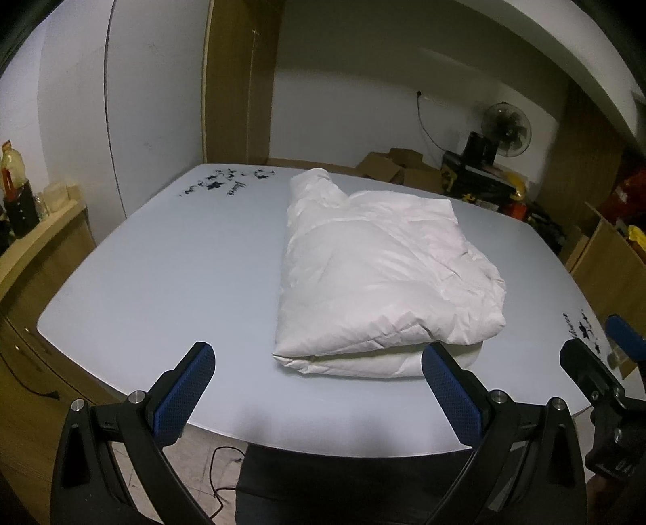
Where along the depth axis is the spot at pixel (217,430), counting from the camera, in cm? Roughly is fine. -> 20
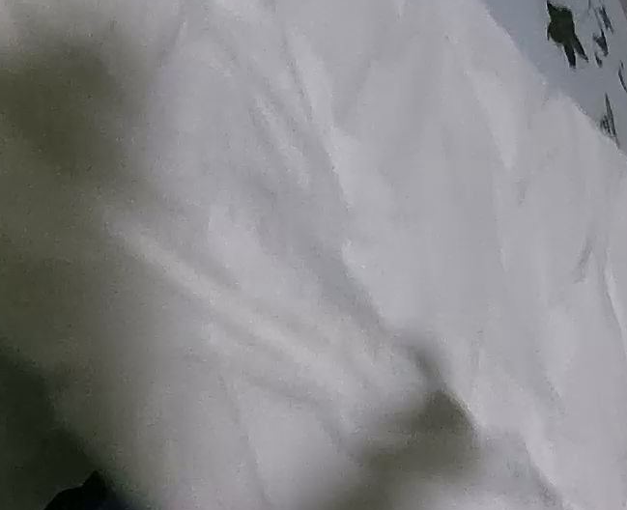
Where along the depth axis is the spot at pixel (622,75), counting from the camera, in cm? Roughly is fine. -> 44
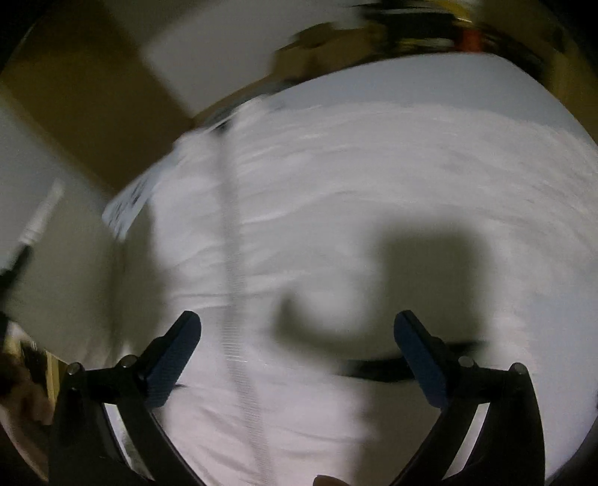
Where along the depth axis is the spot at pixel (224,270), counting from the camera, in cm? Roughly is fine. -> 23
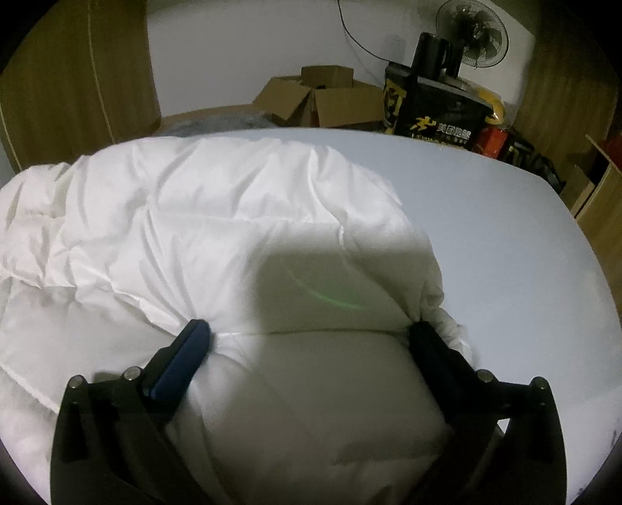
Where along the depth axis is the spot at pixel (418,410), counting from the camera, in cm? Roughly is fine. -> 7
